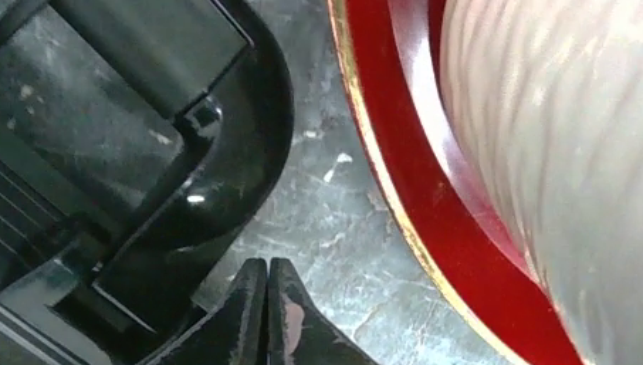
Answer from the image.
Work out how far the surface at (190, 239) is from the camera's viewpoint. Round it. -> roughly 0.11 meters
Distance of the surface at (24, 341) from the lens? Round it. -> roughly 0.11 meters
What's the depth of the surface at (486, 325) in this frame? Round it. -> roughly 0.14 meters
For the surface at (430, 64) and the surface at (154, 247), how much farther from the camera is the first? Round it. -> roughly 0.02 meters
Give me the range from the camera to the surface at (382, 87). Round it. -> roughly 0.12 meters
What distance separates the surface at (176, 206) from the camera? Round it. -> roughly 0.11 meters
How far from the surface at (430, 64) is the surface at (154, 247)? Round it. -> roughly 0.07 meters
